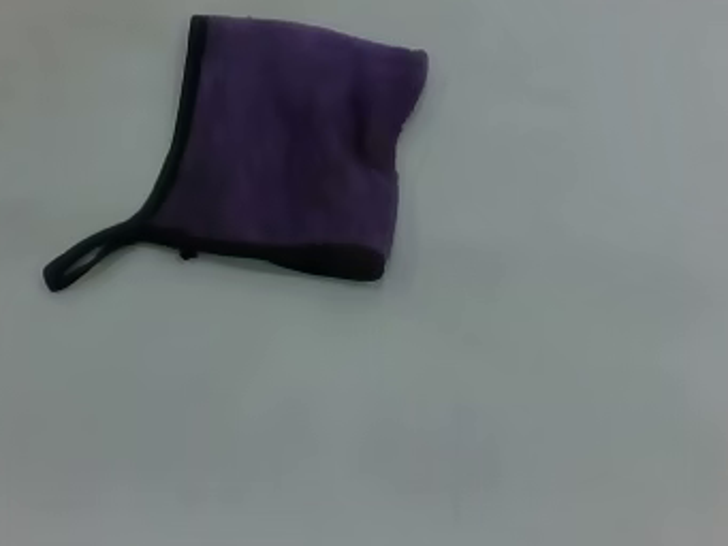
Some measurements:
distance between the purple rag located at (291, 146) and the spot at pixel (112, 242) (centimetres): 9.0
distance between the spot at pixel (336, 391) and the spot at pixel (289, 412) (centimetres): 2.2
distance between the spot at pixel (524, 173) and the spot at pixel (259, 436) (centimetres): 17.6
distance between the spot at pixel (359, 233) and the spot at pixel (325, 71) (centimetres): 8.8
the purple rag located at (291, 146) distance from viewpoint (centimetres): 57.8
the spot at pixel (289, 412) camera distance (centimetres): 52.5
